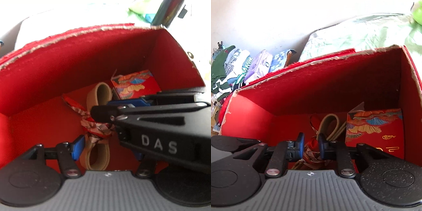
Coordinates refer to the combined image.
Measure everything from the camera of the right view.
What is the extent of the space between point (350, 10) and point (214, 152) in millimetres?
538

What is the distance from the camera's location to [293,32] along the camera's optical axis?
1.674 feet

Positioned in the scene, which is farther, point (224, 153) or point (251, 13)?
point (251, 13)

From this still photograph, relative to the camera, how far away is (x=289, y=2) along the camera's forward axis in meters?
0.369

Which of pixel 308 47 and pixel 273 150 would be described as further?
pixel 308 47

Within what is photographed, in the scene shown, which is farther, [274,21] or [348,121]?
[274,21]

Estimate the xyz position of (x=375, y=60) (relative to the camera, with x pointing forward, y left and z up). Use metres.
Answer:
(0.115, -0.061, 0.046)

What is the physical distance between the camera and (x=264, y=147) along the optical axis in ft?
0.278

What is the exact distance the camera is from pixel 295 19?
0.448 metres

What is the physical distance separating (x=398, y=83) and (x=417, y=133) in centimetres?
8.0

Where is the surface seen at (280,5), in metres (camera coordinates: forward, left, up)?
(0.383, 0.143, 0.411)

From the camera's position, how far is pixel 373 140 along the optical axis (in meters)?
0.146

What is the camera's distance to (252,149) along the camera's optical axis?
3.09 inches

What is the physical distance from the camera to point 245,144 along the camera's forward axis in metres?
0.145

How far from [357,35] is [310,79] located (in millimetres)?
272

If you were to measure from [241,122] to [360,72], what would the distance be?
0.243 m

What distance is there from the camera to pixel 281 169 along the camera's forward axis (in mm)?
56

